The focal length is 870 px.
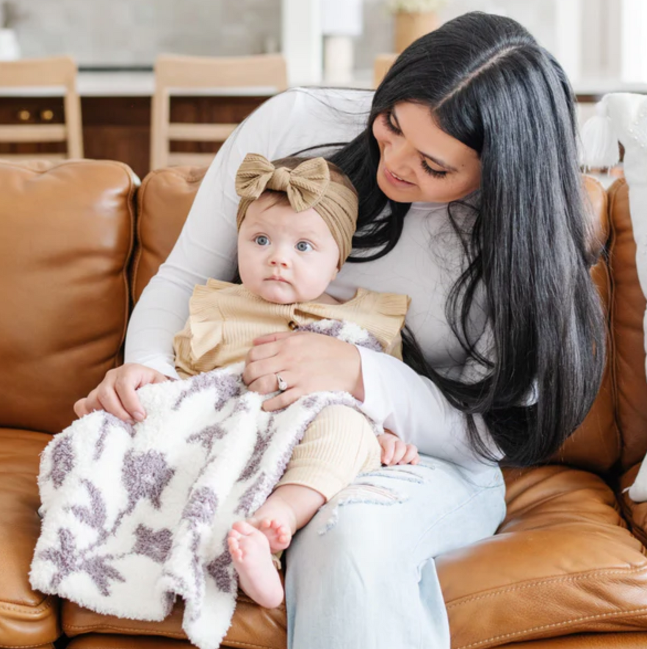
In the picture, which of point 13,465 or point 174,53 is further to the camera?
point 174,53

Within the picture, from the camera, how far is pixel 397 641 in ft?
3.43

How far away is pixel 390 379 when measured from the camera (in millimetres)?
1342

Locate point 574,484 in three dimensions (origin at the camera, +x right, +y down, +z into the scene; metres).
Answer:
(0.45, 0.28, 1.54)

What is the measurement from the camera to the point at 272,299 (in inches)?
53.3

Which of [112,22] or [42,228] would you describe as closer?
[42,228]

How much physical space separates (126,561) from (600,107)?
1.21 metres

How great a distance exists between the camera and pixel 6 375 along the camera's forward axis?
1687 mm

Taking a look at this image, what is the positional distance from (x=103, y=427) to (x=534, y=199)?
28.0 inches

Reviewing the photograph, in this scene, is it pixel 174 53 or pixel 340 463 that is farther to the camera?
pixel 174 53

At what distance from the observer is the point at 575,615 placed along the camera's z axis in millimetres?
1143

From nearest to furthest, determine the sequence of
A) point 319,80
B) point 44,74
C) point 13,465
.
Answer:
point 13,465
point 44,74
point 319,80

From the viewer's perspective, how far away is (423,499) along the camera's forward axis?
1.25 m

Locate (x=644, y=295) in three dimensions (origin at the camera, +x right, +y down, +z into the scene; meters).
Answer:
(0.57, -0.05, 1.55)

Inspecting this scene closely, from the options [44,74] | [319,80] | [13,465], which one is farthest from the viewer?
[319,80]

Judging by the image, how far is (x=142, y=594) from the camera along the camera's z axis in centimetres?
111

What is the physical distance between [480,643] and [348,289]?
0.62 meters

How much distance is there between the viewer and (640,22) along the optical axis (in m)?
4.32

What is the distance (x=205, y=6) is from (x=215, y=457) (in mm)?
4270

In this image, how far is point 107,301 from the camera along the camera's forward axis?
1.70 m

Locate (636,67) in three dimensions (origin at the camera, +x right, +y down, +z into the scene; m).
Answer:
(1.58, -1.30, 4.38)

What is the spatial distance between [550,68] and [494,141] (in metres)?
0.16

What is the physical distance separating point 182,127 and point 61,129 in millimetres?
504
